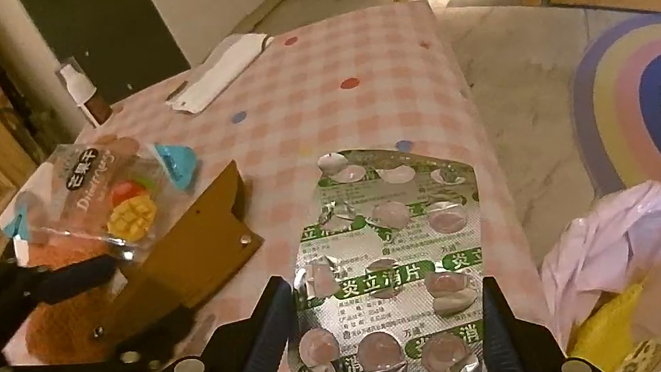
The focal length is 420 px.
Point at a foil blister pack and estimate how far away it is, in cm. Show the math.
Position in the image: (389, 261)
Edge pixels: (295, 268), (481, 272)
Span in pixels = sqrt((481 - 295)^2 + (272 - 268)^2) = 186 px
True span: about 5.4 cm
Distance = focal length * true span / span in pixels = 420 * 5.4 / 186 = 12.2 cm
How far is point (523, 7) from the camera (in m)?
1.137
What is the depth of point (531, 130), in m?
0.811
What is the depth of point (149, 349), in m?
0.156
